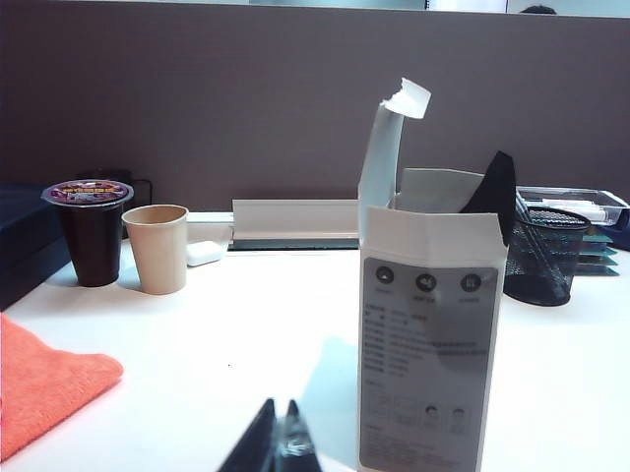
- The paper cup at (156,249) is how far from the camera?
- 51.4cm.
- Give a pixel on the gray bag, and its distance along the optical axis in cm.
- Not visible.
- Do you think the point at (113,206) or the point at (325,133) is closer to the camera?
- The point at (113,206).
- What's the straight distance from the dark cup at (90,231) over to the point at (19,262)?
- 9.0cm.
